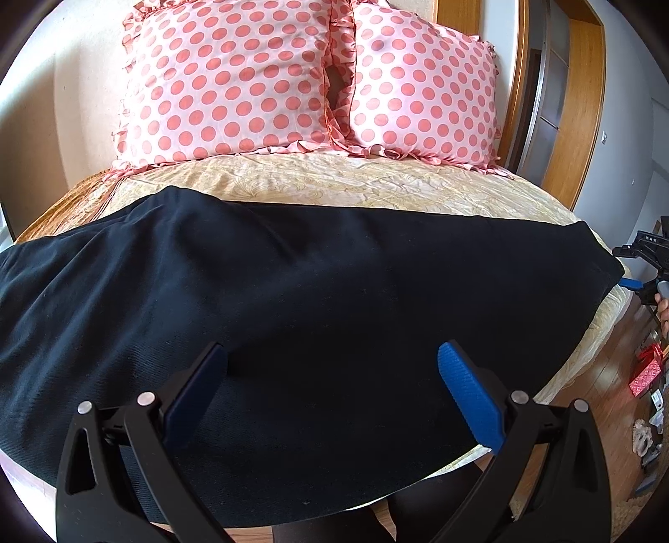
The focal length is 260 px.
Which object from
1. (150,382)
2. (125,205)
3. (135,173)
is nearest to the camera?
(150,382)

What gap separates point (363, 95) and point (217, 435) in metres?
0.566

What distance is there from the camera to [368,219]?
0.222 m

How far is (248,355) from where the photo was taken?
0.379 feet

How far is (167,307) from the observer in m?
0.128

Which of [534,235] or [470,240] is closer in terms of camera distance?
[470,240]

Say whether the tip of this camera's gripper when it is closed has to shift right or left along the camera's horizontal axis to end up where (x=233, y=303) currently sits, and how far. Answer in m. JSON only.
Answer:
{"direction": "left", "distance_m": 0.057}

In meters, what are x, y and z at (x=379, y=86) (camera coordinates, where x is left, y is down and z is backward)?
(-0.090, -0.369, -0.407)

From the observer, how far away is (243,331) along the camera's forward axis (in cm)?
12.7

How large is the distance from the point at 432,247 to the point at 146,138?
1.669ft

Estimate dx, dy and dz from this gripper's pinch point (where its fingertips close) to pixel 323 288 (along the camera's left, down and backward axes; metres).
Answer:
(0.007, -0.025, -0.029)

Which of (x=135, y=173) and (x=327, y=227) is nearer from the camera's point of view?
(x=327, y=227)

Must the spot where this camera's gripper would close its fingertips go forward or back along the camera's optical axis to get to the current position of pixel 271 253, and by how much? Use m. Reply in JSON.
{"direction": "forward", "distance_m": 0.045}

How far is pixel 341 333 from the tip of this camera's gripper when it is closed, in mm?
7

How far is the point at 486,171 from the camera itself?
512mm

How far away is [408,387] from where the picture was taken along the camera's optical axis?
0.362 feet

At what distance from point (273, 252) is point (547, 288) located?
0.245 metres

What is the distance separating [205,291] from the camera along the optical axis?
5.53 inches

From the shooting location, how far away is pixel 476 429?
0.220ft

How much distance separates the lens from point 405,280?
0.175m

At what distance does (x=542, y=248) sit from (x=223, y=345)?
34.6 cm

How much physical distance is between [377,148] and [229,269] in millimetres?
405

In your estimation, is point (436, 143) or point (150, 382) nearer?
point (150, 382)

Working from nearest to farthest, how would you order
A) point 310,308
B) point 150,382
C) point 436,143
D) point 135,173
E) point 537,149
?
point 150,382 < point 310,308 < point 135,173 < point 436,143 < point 537,149

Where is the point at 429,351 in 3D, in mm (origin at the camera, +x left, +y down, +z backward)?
(-52, 43, -128)

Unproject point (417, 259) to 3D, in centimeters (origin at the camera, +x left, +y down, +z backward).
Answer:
(-6.6, -1.0, -19.4)

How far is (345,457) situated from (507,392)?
66mm
